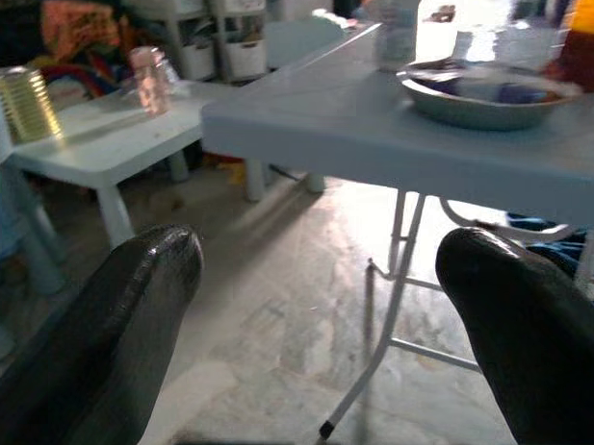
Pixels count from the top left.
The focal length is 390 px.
Question: Can you tell how far the point at (277, 371) is from the camera?
Answer: Around 97.8cm

Question: Less than 200cm between the lens and the point at (447, 420)? Return a boolean.
Answer: True

Question: If you measured from the camera, would the point at (368, 295) or the point at (440, 183) be closer?
Answer: The point at (440, 183)

Question: What's the camera's distance to the point at (377, 395)?
Answer: Around 92.1cm

Question: please estimate depth for the point at (300, 349)
Answer: Around 102.9cm

